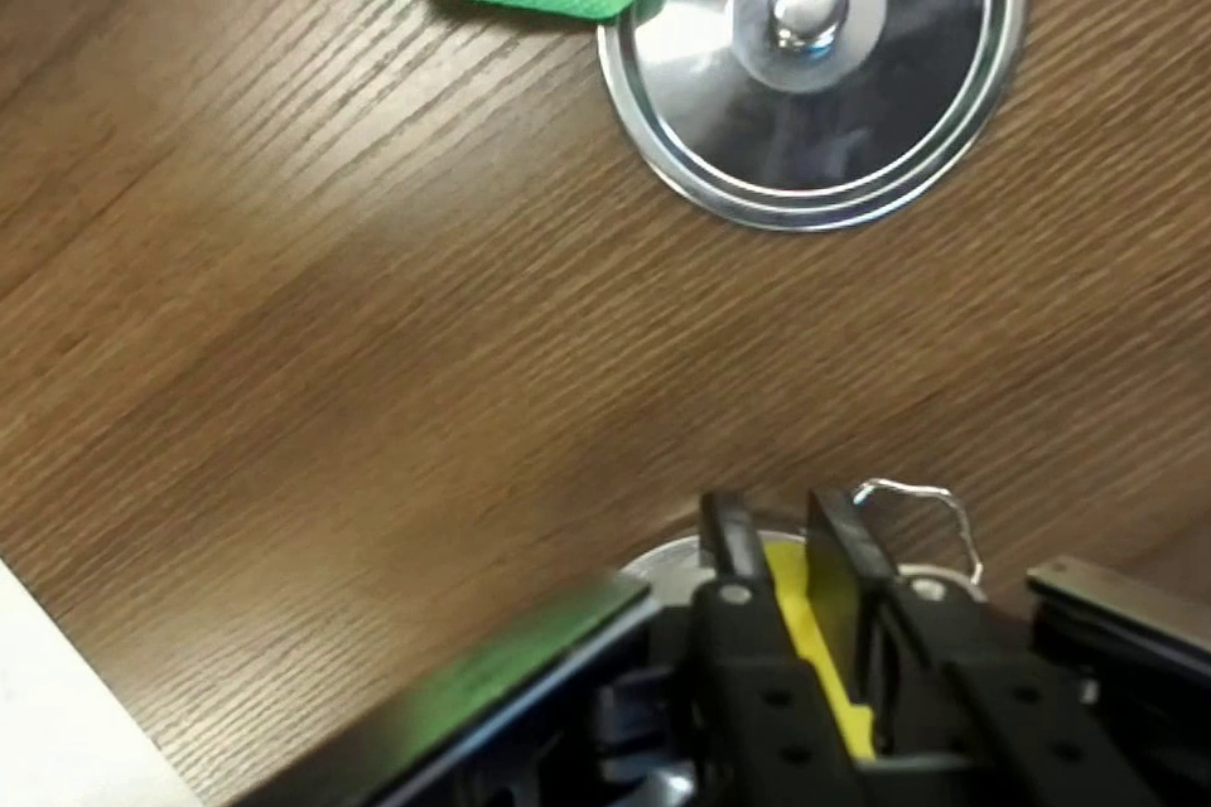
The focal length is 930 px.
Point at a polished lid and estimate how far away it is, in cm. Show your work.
Position in the image: (816, 120)
Endpoints: (617, 116), (990, 116)
Size in pixels = 990 - 617 = 373 px
Actual size ≈ 8.7 cm
Distance from the camera = focal length · actual size / size in pixels = 930 · 8.7 / 373 = 21.7 cm
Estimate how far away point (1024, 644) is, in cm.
12.2
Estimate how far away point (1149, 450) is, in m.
0.227
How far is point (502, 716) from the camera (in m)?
0.100
